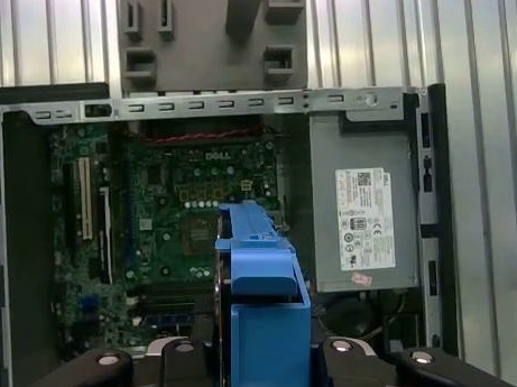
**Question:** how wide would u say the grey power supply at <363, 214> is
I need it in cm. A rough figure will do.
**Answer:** 8 centimetres

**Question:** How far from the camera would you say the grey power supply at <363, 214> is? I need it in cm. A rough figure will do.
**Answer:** 34 centimetres

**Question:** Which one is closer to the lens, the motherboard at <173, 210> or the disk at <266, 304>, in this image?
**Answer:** The disk

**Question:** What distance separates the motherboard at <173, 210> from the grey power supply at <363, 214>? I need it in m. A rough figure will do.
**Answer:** 0.21 metres

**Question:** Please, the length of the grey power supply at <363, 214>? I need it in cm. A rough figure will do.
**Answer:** 12 centimetres

